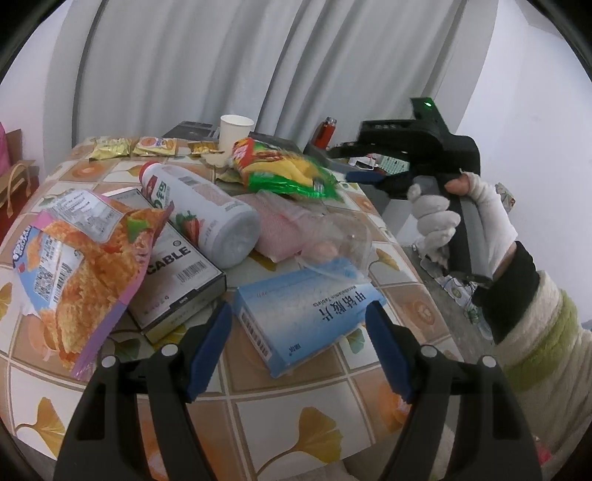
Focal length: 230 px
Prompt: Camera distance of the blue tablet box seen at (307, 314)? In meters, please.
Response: The camera is 0.169 meters from the blue tablet box seen at (307, 314).

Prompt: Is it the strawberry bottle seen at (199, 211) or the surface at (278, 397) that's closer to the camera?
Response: The surface at (278, 397), I think.

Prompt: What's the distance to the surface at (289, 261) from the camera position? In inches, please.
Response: Somewhere near 10.1 inches.

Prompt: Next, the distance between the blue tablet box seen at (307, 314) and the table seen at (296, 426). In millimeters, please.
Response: They're about 86 millimeters apart.

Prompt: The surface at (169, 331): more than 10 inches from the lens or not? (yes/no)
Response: no

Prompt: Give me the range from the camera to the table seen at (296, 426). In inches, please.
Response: Looks like 4.8 inches.

